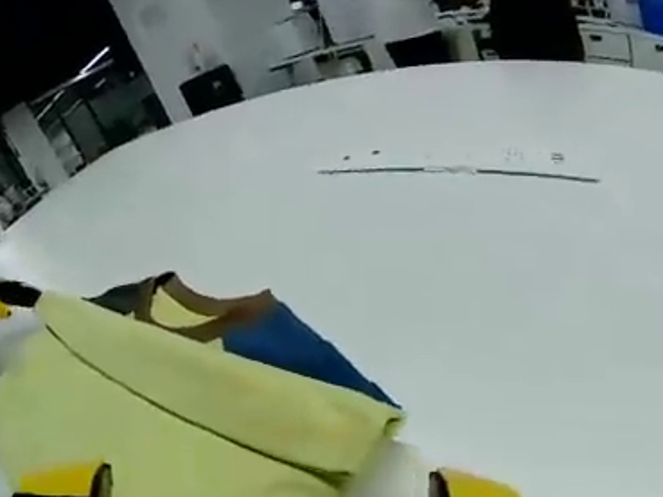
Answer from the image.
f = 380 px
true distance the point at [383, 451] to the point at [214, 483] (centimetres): 7.9
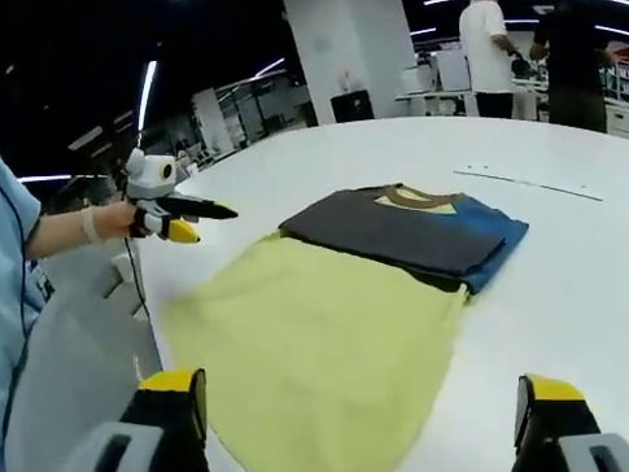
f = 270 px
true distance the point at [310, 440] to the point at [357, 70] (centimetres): 298.4
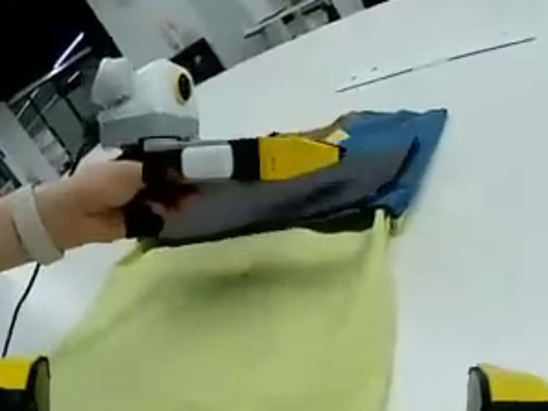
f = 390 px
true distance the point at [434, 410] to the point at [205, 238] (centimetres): 27.7
